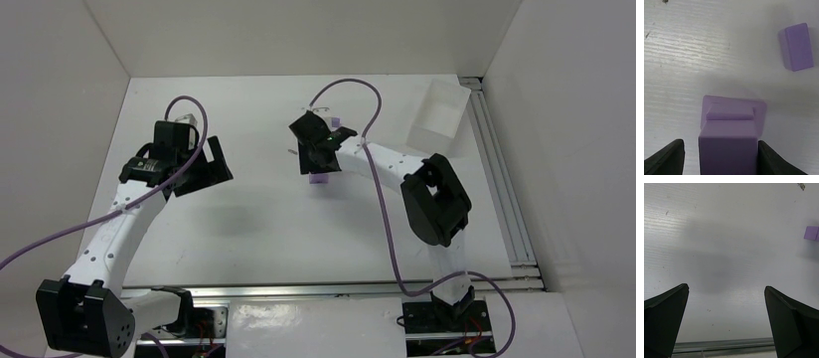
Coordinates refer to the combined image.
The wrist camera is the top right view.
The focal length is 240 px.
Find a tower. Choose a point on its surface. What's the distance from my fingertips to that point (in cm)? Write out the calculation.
Where the fingertips would meet: at (718, 146), depth: about 14.9 cm
Tower: at (729, 154), depth: about 11.9 cm
Forward = object depth - fingertip depth = 11.9 - 14.9 = -3.0 cm
Right of the fingertips: about 0.6 cm
Down from the fingertips: about 0.0 cm
Distance = sqrt(forward^2 + right^2 + down^2) = sqrt((-3.0)^2 + 0.6^2 + 0.0^2) = 3.1 cm
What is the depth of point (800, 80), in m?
0.193
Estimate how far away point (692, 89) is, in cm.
19.9
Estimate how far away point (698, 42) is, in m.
0.189
